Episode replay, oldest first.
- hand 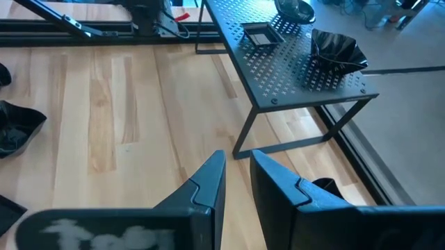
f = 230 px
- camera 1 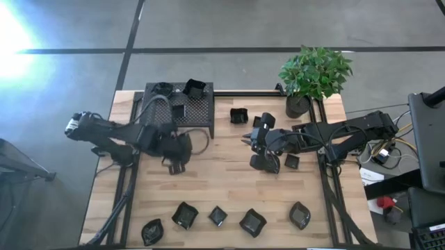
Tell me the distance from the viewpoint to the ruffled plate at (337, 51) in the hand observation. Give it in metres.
0.405 m

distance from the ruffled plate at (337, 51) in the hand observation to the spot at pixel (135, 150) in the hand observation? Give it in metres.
0.403 m

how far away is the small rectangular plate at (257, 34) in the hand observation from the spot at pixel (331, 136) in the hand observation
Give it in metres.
0.267 m

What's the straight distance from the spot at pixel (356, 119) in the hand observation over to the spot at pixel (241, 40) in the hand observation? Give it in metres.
1.783 m

